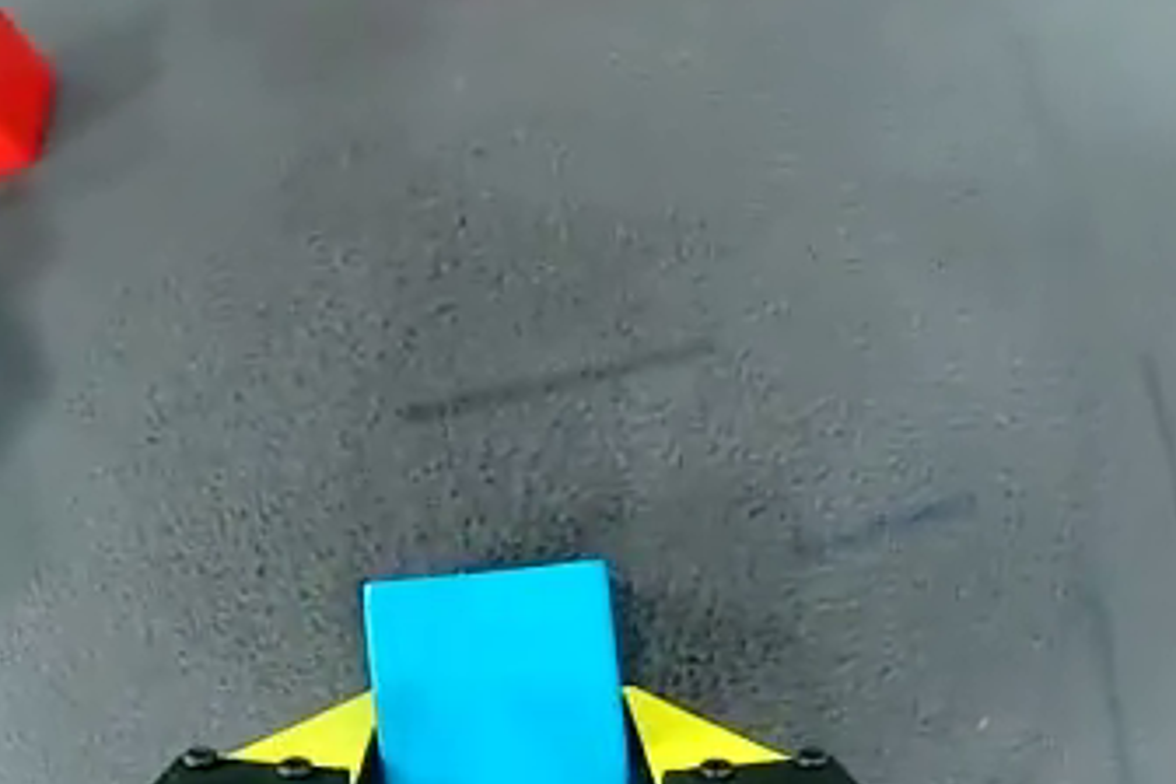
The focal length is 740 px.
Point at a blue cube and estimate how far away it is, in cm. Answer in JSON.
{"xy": [491, 666], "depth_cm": 8.5}
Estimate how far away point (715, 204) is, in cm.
12.7
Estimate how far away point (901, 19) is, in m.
0.138
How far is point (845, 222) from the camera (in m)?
0.126
